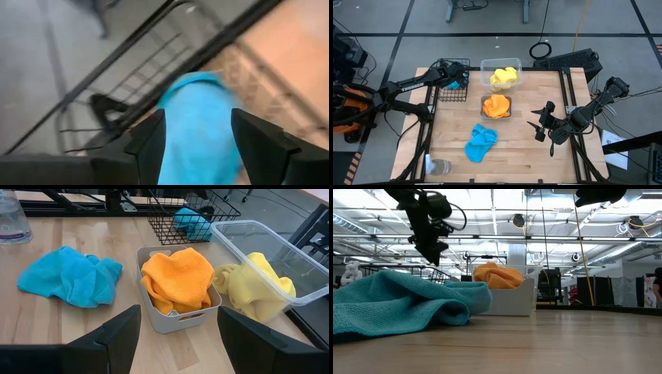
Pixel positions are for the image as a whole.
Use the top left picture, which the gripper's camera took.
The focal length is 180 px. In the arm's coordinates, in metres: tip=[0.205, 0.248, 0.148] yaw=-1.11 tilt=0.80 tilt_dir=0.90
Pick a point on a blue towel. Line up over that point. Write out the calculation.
Blue towel: at (200, 127)
Spot straight below the gripper: (236, 140)
Gap right in the image ≈ -0.035 m
Gap up in the image ≈ 0.012 m
Image right, in the arm's axes = (cos(yaw), sin(yaw)) = (cos(-1.11), sin(-1.11)) = (0.445, -0.896)
Image up, in the arm's axes = (-sin(yaw), cos(yaw)) = (0.896, 0.445)
Move = gap right × image right + gap up × image up = -0.035 × (0.445, -0.896) + 0.012 × (0.896, 0.445) = (-0.005, 0.037) m
Target = tip + move = (0.205, 0.248) + (-0.005, 0.037) = (0.200, 0.285) m
Distance to move = √((-0.005)² + 0.037²) = 0.037 m
Already lined up (within 0.02 m)? 0.037 ≥ 0.02, so no
